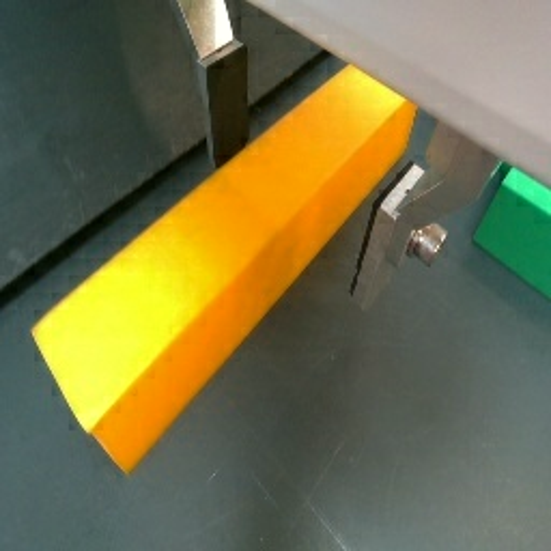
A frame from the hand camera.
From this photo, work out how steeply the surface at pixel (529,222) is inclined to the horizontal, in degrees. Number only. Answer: 88
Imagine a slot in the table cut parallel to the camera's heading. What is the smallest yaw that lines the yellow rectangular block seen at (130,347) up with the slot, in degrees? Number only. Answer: 42
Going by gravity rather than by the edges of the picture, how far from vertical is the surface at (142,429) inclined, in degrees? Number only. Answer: 0
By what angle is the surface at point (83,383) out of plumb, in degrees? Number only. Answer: 89
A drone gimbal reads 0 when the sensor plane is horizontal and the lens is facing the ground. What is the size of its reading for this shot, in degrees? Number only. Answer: 38
